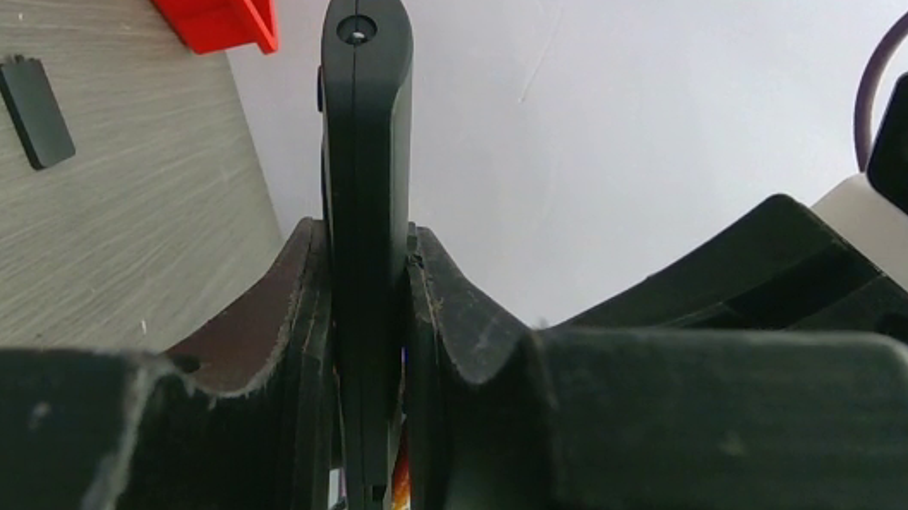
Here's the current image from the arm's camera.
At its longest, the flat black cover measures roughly 6.1 centimeters.
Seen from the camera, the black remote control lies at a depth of 9.1 centimeters.
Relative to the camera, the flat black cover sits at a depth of 35.0 centimeters.
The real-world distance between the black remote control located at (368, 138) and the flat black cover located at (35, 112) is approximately 31.6 centimeters.
